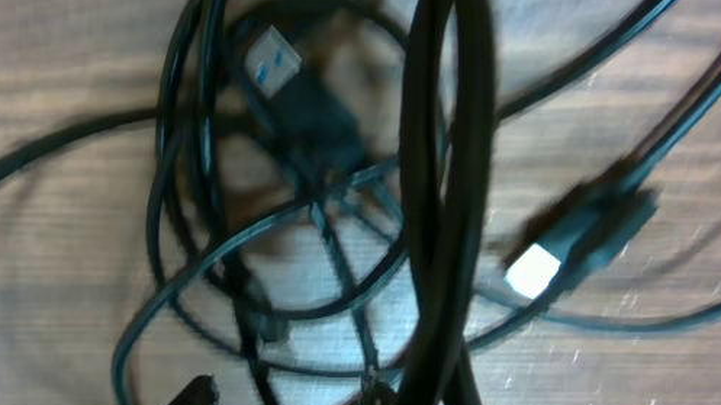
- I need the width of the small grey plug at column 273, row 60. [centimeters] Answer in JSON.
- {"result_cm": 1.4}
